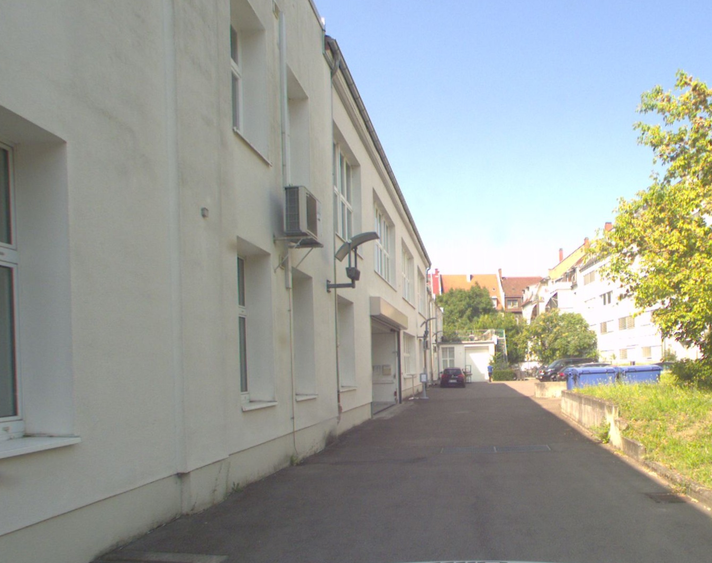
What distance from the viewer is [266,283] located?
849cm

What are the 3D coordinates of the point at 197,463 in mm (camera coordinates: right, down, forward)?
(-1662, 1932, 5697)

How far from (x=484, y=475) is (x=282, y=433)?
3.33 m

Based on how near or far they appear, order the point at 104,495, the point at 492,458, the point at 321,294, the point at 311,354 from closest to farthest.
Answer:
the point at 104,495 → the point at 492,458 → the point at 311,354 → the point at 321,294

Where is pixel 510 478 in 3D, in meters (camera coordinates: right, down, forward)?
(2.16, 2.70, 6.69)

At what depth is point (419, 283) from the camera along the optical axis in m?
33.4

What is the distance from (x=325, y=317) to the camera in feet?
36.7

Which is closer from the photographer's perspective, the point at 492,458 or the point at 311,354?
the point at 492,458

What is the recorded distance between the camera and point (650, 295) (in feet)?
31.7

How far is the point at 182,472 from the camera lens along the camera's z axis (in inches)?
219

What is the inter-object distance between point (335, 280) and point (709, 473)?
857 centimetres

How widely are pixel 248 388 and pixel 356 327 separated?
6547mm

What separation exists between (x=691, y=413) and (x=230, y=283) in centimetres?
758

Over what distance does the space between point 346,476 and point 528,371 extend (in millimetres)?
47817

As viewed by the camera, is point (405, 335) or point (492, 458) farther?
point (405, 335)

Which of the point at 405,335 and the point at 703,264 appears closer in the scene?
the point at 703,264

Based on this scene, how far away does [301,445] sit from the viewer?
30.1ft

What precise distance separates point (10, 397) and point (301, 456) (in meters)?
5.26

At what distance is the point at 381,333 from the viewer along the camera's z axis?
2229 cm

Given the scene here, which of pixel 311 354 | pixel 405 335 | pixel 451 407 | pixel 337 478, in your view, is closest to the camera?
pixel 337 478

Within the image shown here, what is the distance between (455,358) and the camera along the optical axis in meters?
50.4

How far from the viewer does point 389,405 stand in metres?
21.7

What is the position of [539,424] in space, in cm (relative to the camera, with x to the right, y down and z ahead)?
(462, 350, 1208)
